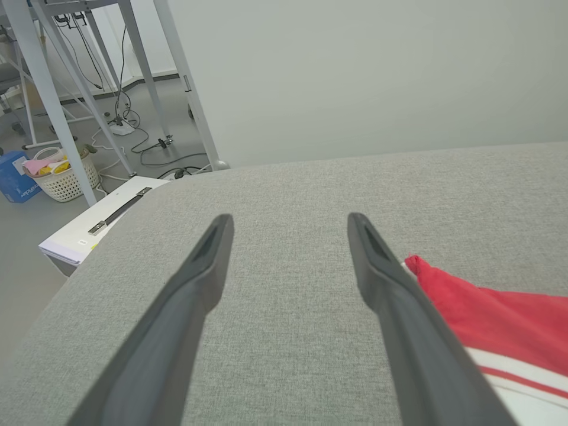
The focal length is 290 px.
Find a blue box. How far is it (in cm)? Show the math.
Position in the image: (16, 185)
Endpoints: (1, 155), (26, 200)
Size in the image = √((26 − 1)² + (200 − 155)²) = 51 px
Actual size ≈ 23.2 cm
Depth = focal length × actual size / size in the image = 290 × 23.2 / 51 = 131.9 cm
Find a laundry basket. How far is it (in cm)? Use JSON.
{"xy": [58, 184], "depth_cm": 122.2}
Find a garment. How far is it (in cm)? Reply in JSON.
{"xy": [564, 349], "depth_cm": 16.9}
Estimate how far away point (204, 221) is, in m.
0.354
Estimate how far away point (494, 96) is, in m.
0.532
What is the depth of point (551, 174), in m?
0.307
